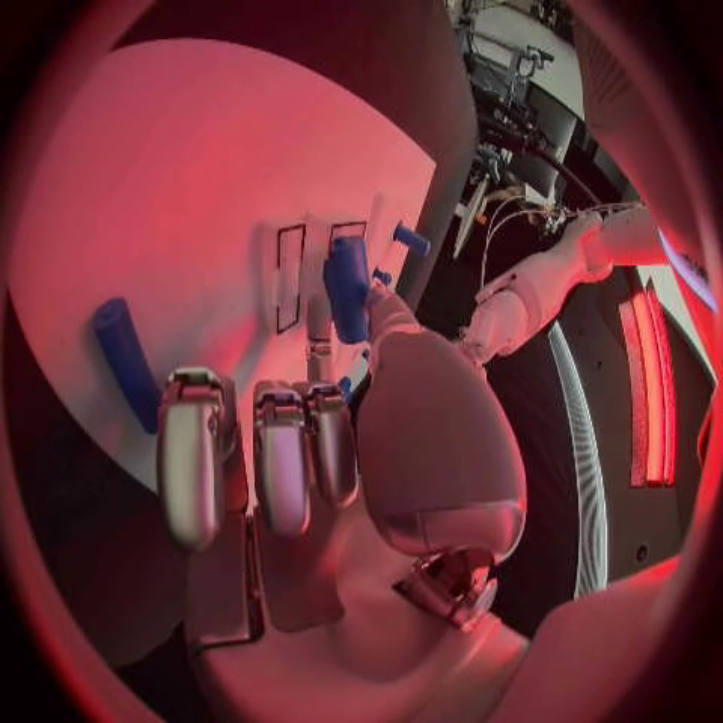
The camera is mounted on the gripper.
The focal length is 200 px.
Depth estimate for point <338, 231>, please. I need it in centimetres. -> About 11.9 centimetres.
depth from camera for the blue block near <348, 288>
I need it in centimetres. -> About 13.0 centimetres.
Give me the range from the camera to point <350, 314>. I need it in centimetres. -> About 13.7 centimetres.
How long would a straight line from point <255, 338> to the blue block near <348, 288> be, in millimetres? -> About 69 millimetres.
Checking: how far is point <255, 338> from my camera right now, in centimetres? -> About 12.7 centimetres.
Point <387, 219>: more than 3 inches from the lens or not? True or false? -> True.
